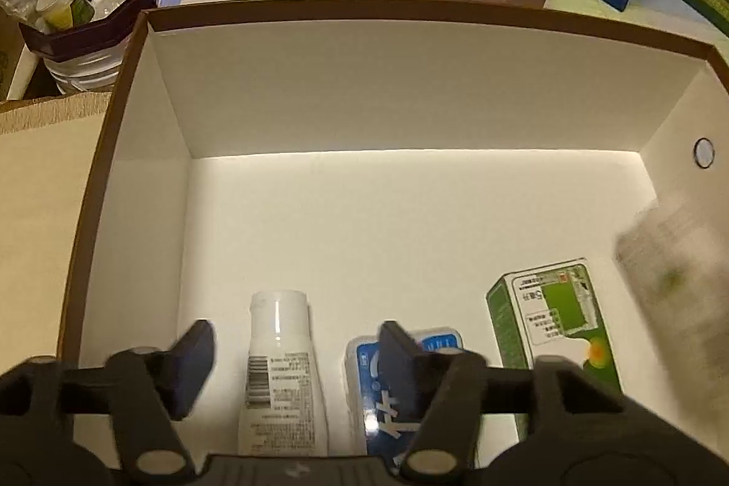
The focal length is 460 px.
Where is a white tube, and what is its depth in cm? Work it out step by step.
Location: (282, 371)
Edge pixels: (246, 373), (318, 373)
Apparent size = 318 − 246 = 72 px
Actual size ≈ 3.3 cm
Depth = focal length × actual size ÷ apparent size = 460 × 3.3 ÷ 72 = 21.1 cm
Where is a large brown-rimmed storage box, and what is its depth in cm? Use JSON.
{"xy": [112, 172], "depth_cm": 16.2}
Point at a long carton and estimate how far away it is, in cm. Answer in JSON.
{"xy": [683, 284], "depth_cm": 19.1}
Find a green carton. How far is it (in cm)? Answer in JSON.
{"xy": [552, 321], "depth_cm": 20.2}
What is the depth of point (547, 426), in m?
0.063
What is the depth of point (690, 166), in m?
0.228
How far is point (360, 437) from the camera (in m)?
0.187
